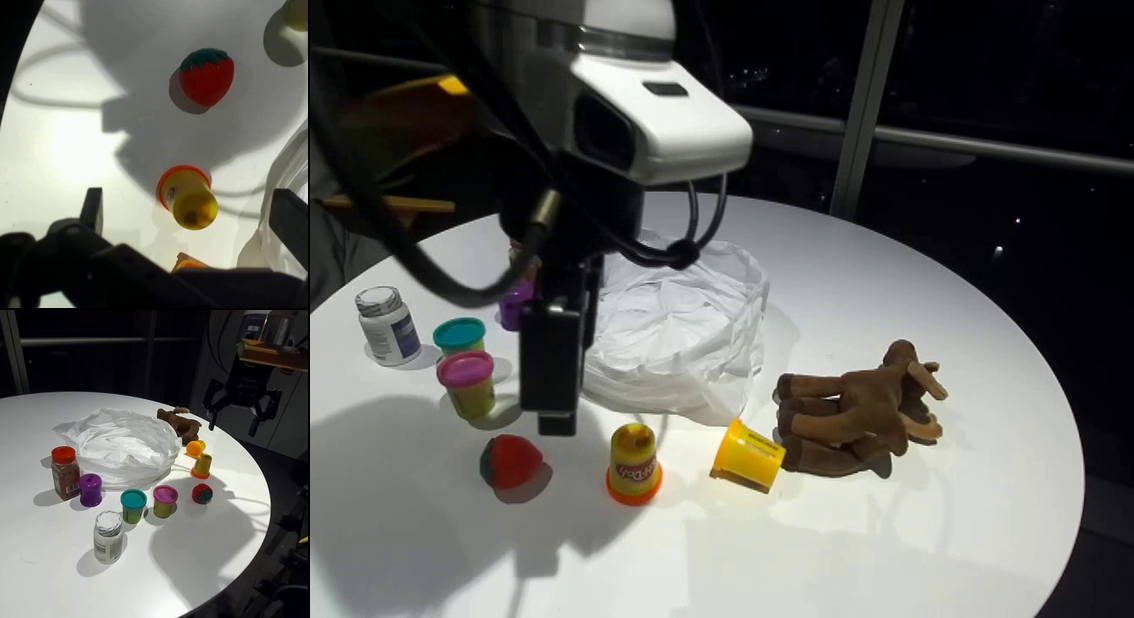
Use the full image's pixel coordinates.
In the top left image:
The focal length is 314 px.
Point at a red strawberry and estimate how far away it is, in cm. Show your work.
Location: (207, 80)
Edges: (188, 97), (224, 51)
Span in the image = sqrt((224 - 188)^2 + (97 - 51)^2) = 58 px
Real span: about 4.7 cm
Distance from the camera = focal length * real span / span in the image = 314 * 4.7 / 58 = 25.4 cm
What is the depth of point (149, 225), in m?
0.32
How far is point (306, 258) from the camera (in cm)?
12.8
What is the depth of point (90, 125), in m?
0.30
